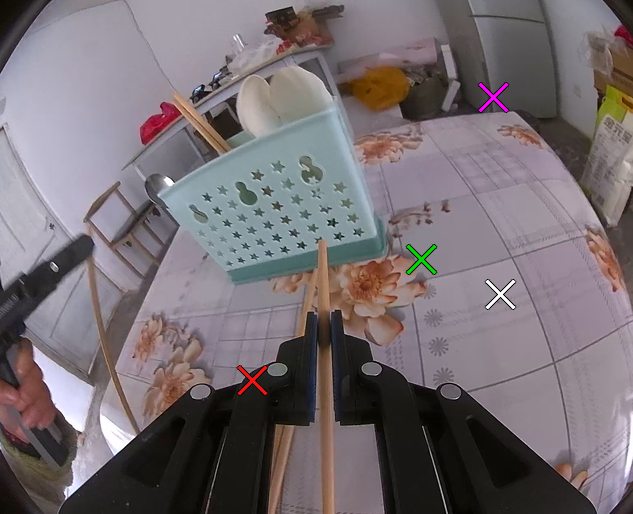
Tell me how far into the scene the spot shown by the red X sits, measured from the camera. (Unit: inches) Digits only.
2.9
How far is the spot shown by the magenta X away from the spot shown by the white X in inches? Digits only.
64.2
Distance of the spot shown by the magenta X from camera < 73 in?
Yes.
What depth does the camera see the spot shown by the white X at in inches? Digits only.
6.2
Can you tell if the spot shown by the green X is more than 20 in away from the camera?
No.
